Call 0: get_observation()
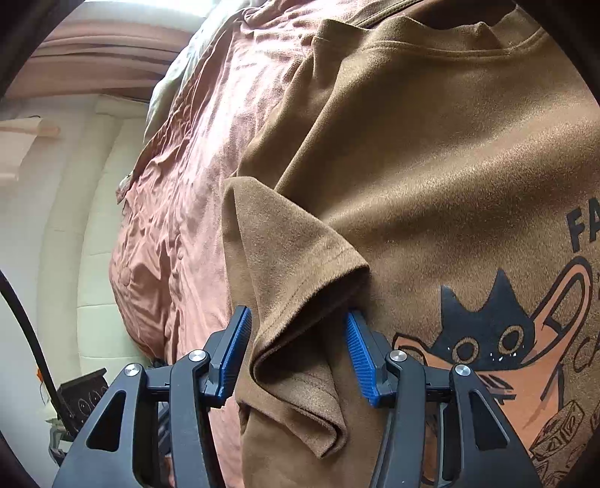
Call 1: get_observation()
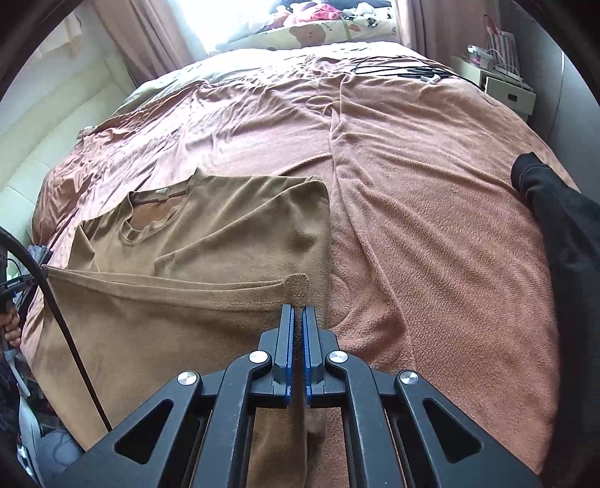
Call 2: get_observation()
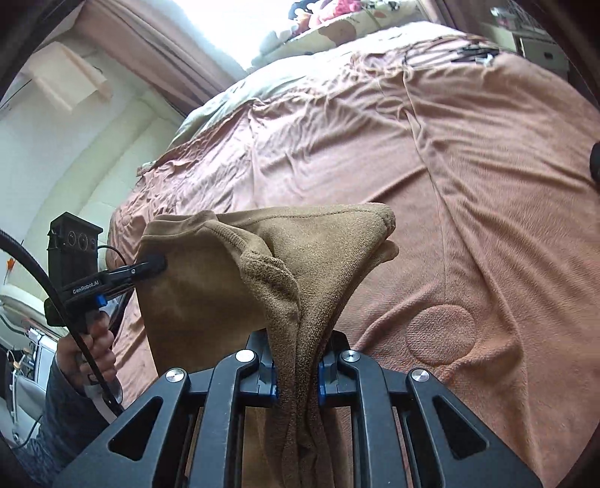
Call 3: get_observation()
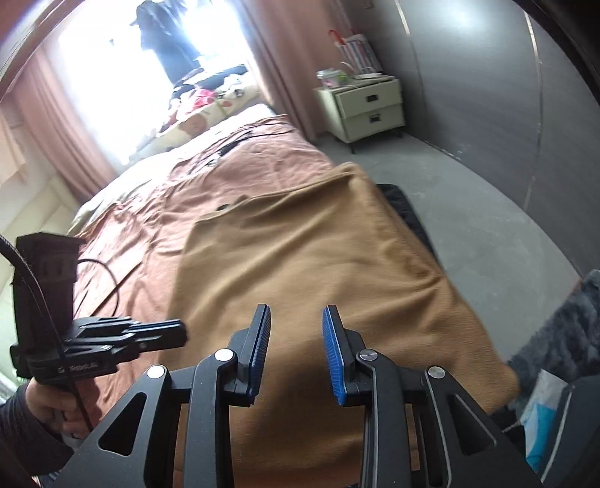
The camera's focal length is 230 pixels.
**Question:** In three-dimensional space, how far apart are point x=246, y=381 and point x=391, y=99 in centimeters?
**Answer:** 165.2 cm.

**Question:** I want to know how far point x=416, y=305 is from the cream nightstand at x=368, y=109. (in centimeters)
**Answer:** 145.6 cm.

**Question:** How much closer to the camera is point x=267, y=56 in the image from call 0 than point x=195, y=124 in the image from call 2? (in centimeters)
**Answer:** 66.2 cm.

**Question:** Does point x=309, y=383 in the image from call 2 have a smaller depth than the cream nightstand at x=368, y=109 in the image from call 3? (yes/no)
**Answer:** Yes.

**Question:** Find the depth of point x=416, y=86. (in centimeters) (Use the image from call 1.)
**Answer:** 29.3 cm.

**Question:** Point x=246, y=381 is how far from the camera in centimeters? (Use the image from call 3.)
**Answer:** 6.8 cm.

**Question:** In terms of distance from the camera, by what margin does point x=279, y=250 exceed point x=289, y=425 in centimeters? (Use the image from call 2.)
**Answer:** 4.1 cm.

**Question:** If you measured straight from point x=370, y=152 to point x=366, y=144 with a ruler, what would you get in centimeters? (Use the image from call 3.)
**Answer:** 13.8 cm.

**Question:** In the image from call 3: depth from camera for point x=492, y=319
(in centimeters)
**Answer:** 51.3 cm.

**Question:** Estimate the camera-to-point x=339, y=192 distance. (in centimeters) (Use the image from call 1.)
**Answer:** 22.6 cm.

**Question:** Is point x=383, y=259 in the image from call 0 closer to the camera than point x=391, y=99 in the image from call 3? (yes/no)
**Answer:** Yes.

